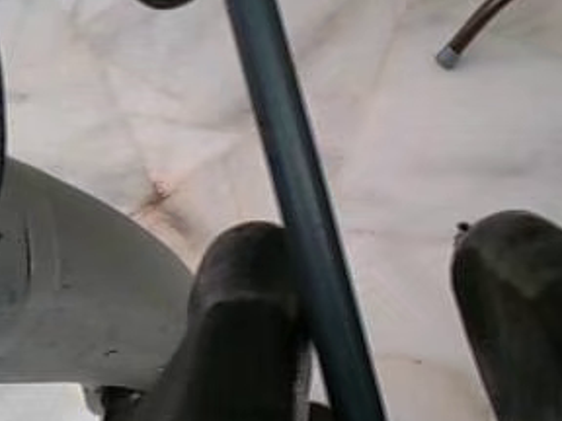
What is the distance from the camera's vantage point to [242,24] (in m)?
0.086

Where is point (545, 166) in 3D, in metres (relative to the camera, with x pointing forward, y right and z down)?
(0.904, 0.309, -0.050)

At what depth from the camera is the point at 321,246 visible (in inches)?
3.15

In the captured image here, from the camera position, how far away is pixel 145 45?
118.4 cm

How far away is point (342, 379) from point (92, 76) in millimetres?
1155

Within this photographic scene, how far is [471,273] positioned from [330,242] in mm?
20

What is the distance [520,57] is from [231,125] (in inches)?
15.22

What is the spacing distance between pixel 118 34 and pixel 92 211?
0.939 meters

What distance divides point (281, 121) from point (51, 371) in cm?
28.5

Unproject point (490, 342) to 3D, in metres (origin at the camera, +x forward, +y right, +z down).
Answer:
(0.084, 0.023, 0.014)

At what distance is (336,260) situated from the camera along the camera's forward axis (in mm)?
80

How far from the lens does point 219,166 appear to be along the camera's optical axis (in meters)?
1.021

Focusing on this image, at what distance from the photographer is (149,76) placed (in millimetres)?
1146

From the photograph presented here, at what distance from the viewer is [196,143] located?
3.458 ft

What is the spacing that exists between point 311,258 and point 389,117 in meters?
0.932

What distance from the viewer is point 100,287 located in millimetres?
326

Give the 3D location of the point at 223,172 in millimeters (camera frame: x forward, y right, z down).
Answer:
(1016, -73, -48)

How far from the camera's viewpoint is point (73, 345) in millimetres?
326
